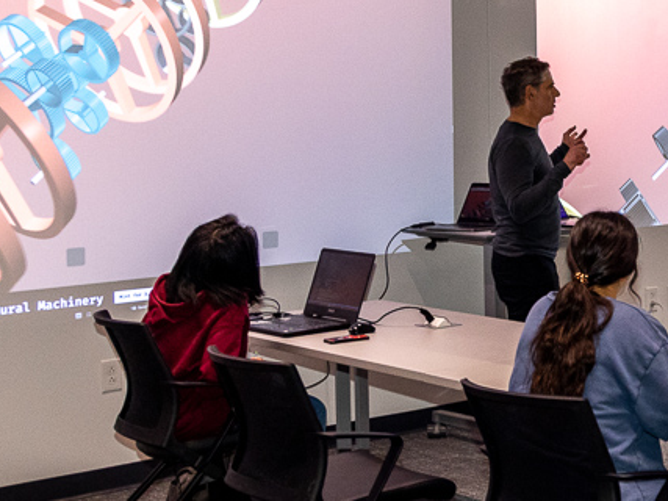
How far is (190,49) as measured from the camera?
4.87 metres

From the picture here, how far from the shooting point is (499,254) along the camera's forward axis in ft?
15.5

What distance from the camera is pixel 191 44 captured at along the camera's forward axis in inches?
192

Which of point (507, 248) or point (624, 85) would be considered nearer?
point (507, 248)

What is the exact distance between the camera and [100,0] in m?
4.70

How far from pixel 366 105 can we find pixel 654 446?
8.72 ft

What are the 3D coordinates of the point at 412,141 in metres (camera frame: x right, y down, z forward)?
(0.29, -0.40, 5.38)

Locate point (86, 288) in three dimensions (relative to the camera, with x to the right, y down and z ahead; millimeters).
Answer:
(-784, 123, 4844)

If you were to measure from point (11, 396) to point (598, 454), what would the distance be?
8.64 feet

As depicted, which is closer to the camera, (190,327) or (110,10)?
(190,327)

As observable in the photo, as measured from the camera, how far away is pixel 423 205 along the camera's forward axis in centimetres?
546

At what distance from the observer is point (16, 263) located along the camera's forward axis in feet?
15.4

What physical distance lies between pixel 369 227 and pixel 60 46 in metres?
1.29

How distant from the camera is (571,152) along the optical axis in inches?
178

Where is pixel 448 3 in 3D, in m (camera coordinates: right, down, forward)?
(0.42, -0.92, 5.41)

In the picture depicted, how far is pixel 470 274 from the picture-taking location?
5650 mm

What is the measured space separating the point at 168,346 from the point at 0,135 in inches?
46.7

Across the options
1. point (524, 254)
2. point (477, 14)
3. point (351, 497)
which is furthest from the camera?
point (477, 14)

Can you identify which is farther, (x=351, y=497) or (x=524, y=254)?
(x=524, y=254)

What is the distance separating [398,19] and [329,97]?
0.41 m

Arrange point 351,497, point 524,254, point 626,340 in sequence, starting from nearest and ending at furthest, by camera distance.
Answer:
point 626,340, point 351,497, point 524,254

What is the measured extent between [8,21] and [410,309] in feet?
5.06

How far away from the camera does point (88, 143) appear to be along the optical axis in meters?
4.73
